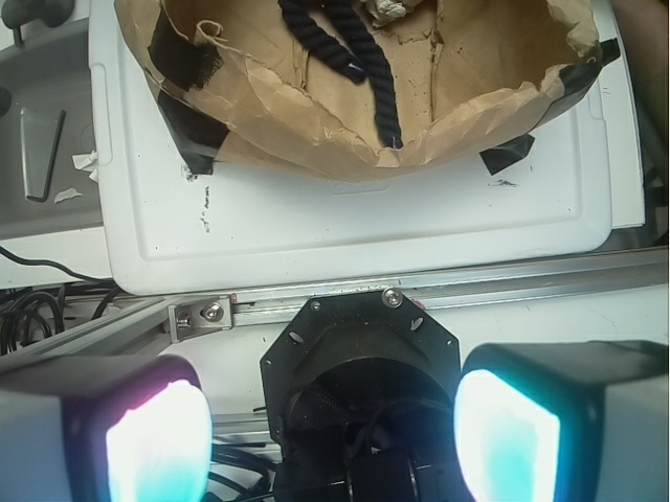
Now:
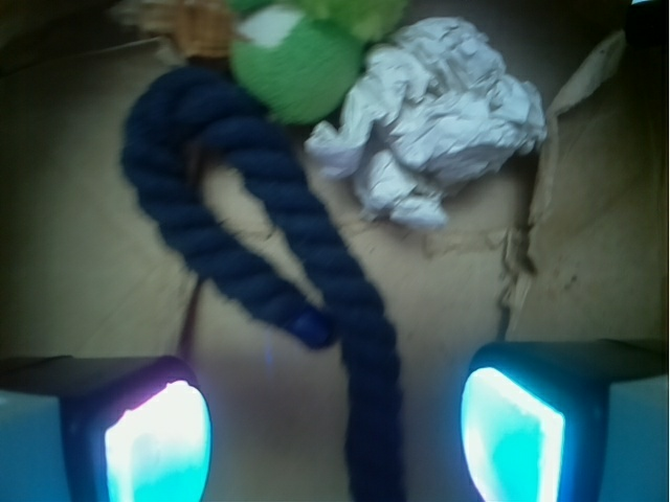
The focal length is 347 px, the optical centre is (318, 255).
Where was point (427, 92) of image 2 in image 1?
out of view
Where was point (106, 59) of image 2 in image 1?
out of view
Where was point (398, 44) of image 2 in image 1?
out of view
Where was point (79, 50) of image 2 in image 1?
out of view
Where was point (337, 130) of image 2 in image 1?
out of view
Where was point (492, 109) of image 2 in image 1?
out of view
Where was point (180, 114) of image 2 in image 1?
out of view
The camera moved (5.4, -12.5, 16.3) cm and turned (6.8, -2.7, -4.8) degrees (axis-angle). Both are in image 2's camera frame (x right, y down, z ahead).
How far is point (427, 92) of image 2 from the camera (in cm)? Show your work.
Same point in image 1: out of view, so can't triangulate
Depth by eye ≈ 8.6 cm
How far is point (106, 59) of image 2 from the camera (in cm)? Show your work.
Same point in image 1: out of view, so can't triangulate
Depth by eye ≈ 12.3 cm
